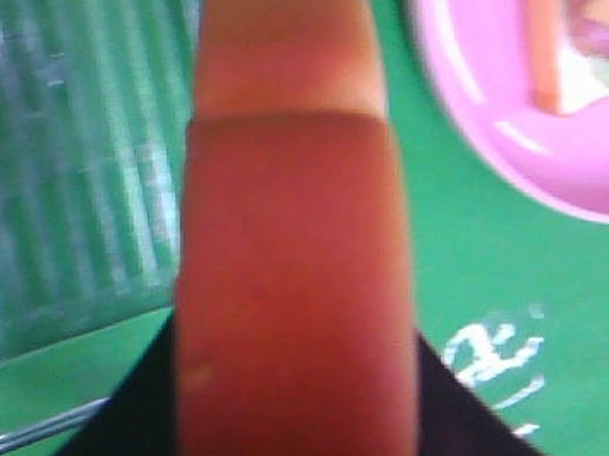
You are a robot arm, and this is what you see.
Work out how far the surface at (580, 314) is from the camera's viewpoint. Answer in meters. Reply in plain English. The z-distance from the camera to the surface at (580, 314) is 0.379 m.
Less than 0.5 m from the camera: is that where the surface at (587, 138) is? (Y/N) Y
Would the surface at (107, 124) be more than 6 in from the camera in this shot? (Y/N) Y
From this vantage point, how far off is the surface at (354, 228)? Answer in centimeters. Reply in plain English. Seen from the camera, the surface at (354, 228) lies at a depth of 6.3 cm.
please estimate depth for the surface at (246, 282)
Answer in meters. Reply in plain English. The depth of the surface at (246, 282) is 0.062 m.
